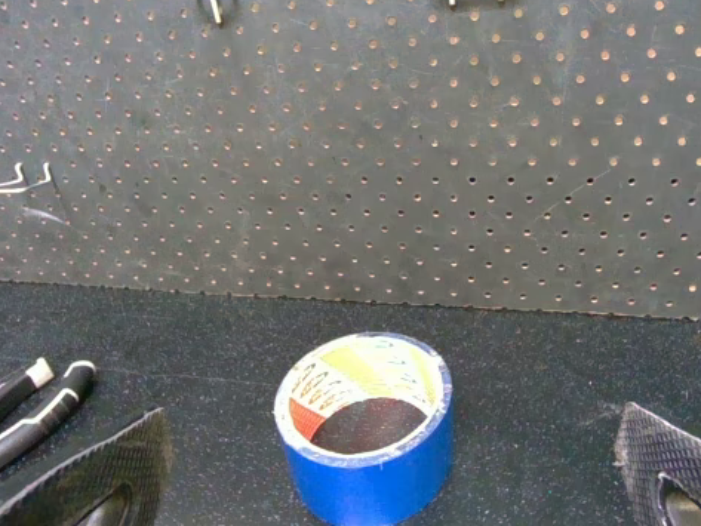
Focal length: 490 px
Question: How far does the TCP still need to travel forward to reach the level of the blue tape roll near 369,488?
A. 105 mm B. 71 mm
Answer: B. 71 mm

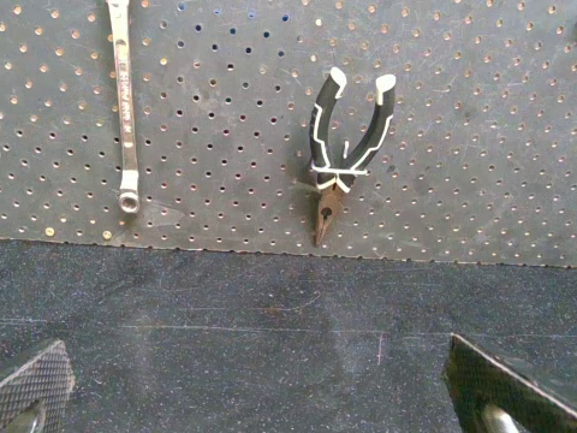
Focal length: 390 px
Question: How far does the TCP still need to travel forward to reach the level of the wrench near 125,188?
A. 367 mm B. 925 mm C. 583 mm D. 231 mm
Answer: D. 231 mm

